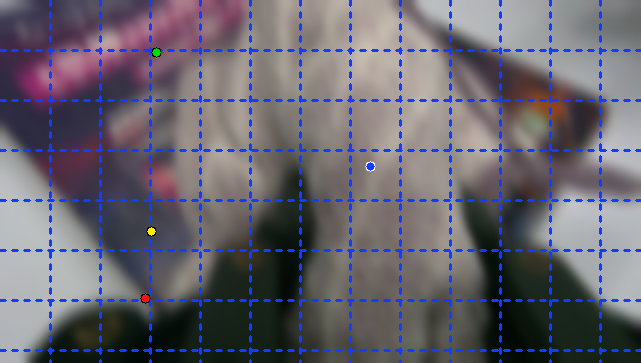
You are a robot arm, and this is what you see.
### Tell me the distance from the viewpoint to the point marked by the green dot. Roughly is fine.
18cm.

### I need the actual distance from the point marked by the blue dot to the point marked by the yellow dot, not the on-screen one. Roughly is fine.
9cm.

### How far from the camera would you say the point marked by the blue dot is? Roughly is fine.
7cm.

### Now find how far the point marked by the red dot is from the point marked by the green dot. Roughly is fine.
13cm.

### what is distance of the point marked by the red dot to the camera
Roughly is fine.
11cm.

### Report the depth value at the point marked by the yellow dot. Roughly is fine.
13cm.

